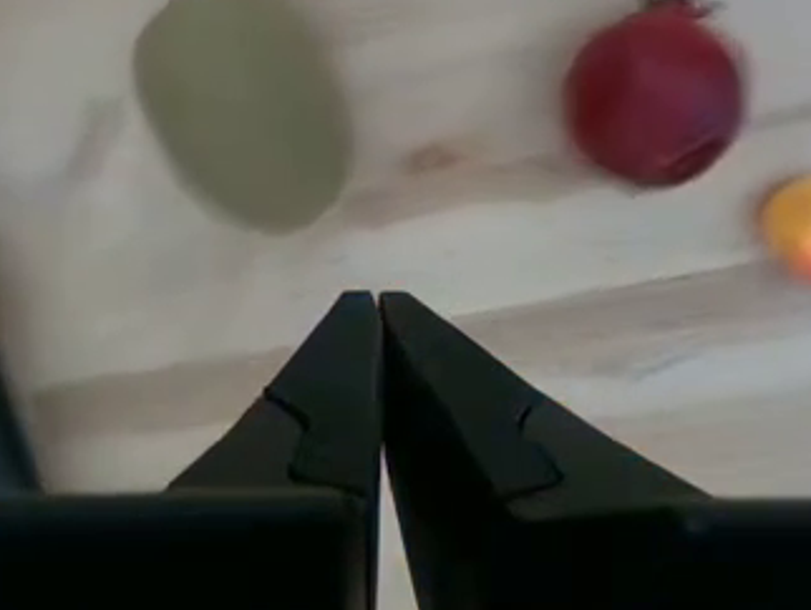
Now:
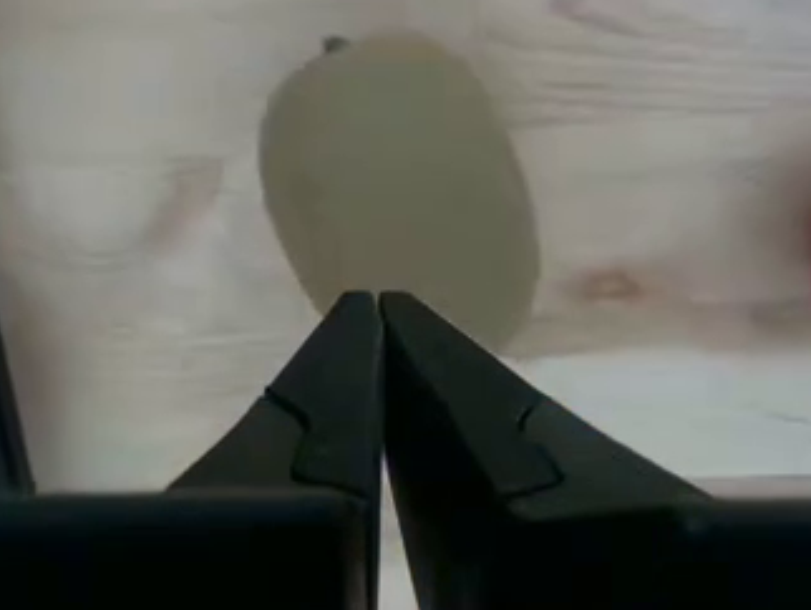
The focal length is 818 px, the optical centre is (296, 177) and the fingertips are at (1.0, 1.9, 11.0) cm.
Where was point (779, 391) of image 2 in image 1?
[572, 224]
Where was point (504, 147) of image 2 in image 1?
[324, 57]
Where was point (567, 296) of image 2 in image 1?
[401, 172]
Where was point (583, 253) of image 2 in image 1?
[403, 136]
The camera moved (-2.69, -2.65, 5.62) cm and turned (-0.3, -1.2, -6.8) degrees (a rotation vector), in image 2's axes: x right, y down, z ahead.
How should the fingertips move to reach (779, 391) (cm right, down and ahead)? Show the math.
Match in image 1: (572, 224)
Lens distortion: small
Corrected for the turn = (572, 224) rotated by (0.3, 1.2, 6.8) degrees = (584, 254)
Parallax in x = 584 − 779 = -195 px
Pixels from centre = 584 − 296 = 288 px
Depth = (focal length × move right − pixels from centre × move ahead) ÷ parallax = (818 × (-2.69) − 288 × 5.62) ÷ (-195) = (-2200.42 − 1618.56) ÷ (-195) = -3818.98 ÷ (-195) = 19.6 cm
Right of the camera = (x − centre x) × depth ÷ focal length = (779 − 296) × 19.6 ÷ 818 = 11.6 cm
Down from the camera = (y − centre y) × depth ÷ focal length = (391 − 177) × 19.6 ÷ 818 = 5.1 cm
Offset = (right, down, depth) − fingertips = (11.6, 5.1, 19.6) − (1.0, 1.9, 11.0) = (10.6, 3.2, 8.6) cm
Would the fingertips close on that exact spot? no
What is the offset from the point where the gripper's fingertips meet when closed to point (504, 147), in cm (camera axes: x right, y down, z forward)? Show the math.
Match in image 1: (324, 57)
Lens distortion: small
Corrected for the turn = (324, 57) rotated by (0.3, 1.2, 6.8) degrees = (355, 58)
Parallax in x = 355 − 504 = -149 px
Pixels from centre = 355 − 296 = 59 px
Depth = (focal length × move right − pixels from centre × move ahead) ÷ parallax = (818 × (-2.69) − 59 × 5.62) ÷ (-149) = (-2200.42 − 331.58) ÷ (-149) = -2532 ÷ (-149) = 17.0 cm
Right of the camera = (x − centre x) × depth ÷ focal length = (504 − 296) × 17.0 ÷ 818 = 4.3 cm
Down from the camera = (y − centre y) × depth ÷ focal length = (147 − 177) × 17.0 ÷ 818 = -0.6 cm
Offset = (right, down, depth) − fingertips = (4.3, -0.6, 17.0) − (1.0, 1.9, 11.0) = (3.3, -2.5, 6.0) cm
Would the fingertips close on that exact spot? no
